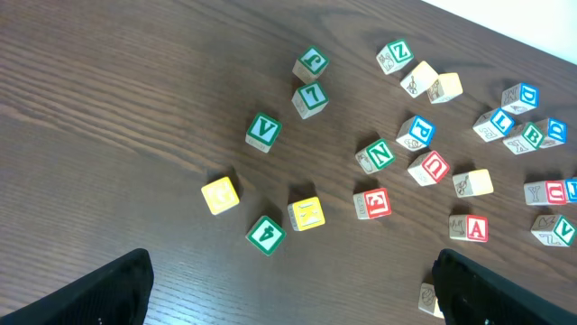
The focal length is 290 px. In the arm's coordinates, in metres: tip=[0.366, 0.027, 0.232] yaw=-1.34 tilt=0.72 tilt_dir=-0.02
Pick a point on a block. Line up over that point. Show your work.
Block: at (265, 235)
Going straight down, the gripper lands at: (242, 243)
Gap right in the image: about 0.021 m
Gap up in the image: about 0.010 m
Image right, in the arm's axes = (cos(yaw), sin(yaw)) = (cos(-1.34), sin(-1.34)) = (0.229, -0.973)
Image up, in the arm's axes = (-sin(yaw), cos(yaw)) = (0.973, 0.229)
Move = gap right * image right + gap up * image up = 0.021 * (0.229, -0.973) + 0.010 * (0.973, 0.229) = (0.015, -0.018) m
Goal = tip + move = (0.366, 0.027) + (0.015, -0.018) = (0.381, 0.009) m
Length of the move = sqrt(0.015^2 + (-0.018)^2) = 0.023 m
Lined up already (within 0.02 m)? 0.023 >= 0.02, so no
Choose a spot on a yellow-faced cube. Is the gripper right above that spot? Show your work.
Yellow-faced cube: at (219, 192)
Going straight down, the gripper lands at: (242, 243)
Gap right in the image: about -0.028 m
Gap up in the image: about 0.051 m
Image right, in the arm's axes = (cos(yaw), sin(yaw)) = (cos(-1.34), sin(-1.34)) = (0.229, -0.973)
Image up, in the arm's axes = (-sin(yaw), cos(yaw)) = (0.973, 0.229)
Move = gap right * image right + gap up * image up = -0.028 * (0.229, -0.973) + 0.051 * (0.973, 0.229) = (0.043, 0.039) m
Goal = tip + move = (0.366, 0.027) + (0.043, 0.039) = (0.409, 0.066) m
Length of the move = sqrt(0.043^2 + 0.039^2) = 0.058 m
Lined up (within 0.02 m)? 0.058 >= 0.02, so no
